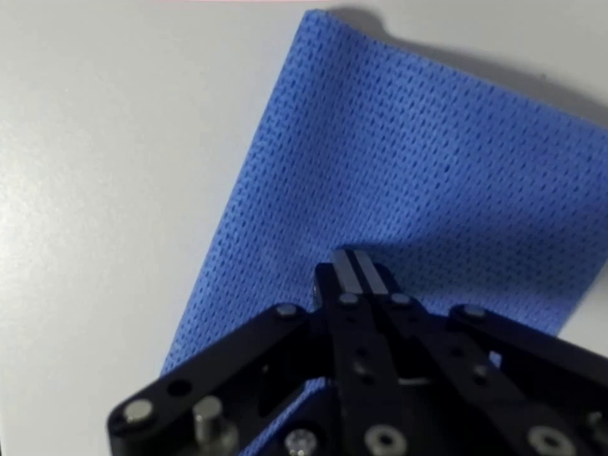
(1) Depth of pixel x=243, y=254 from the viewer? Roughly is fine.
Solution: 17 cm
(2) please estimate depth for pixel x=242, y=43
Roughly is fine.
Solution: 16 cm
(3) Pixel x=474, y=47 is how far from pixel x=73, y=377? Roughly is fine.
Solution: 20 cm
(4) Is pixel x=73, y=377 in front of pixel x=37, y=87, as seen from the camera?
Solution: no
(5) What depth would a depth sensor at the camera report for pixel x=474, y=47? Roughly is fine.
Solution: 17 cm
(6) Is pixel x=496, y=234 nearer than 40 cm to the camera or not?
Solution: yes
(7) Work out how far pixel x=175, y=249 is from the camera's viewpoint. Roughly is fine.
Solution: 18 cm
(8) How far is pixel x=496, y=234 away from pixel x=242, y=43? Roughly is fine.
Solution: 11 cm
